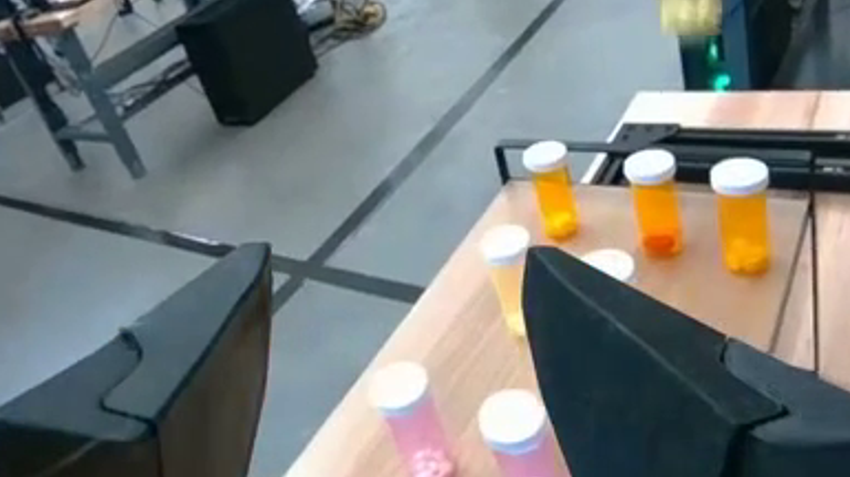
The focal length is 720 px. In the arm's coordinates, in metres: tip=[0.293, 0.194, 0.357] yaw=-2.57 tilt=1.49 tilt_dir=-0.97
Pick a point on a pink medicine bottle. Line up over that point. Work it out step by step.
Pink medicine bottle: at (398, 391)
Where the gripper would land: below the image
Gap right in the image ≈ -0.042 m
Gap up in the image ≈ 0.151 m
Image right, in the arm's axes = (cos(yaw), sin(yaw)) = (cos(-2.57), sin(-2.57)) = (-0.841, -0.541)
Image up, in the arm's axes = (-sin(yaw), cos(yaw)) = (0.541, -0.841)
Move = gap right × image right + gap up × image up = -0.042 × (-0.841, -0.541) + 0.151 × (0.541, -0.841) = (0.117, -0.104) m
New position = tip + move = (0.293, 0.194) + (0.117, -0.104) = (0.410, 0.090) m
Length of the move = √(0.117² + (-0.104)²) = 0.157 m
Lined up before moving (within 0.02 m)? 0.157 ≥ 0.02, so no
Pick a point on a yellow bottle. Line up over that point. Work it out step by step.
Yellow bottle: at (742, 173)
Where the gripper would land: below the image
Gap right in the image ≈ 0.151 m
Gap up in the image ≈ 0.240 m
Image right, in the arm's axes = (cos(yaw), sin(yaw)) = (cos(-2.57), sin(-2.57)) = (-0.841, -0.541)
Image up, in the arm's axes = (-sin(yaw), cos(yaw)) = (0.541, -0.841)
Move = gap right × image right + gap up × image up = 0.151 × (-0.841, -0.541) + 0.240 × (0.541, -0.841) = (0.003, -0.284) m
New position = tip + move = (0.293, 0.194) + (0.003, -0.284) = (0.296, -0.090) m
Length of the move = √(0.003² + (-0.284)²) = 0.284 m
Lined up before moving (within 0.02 m)? 0.284 ≥ 0.02, so no
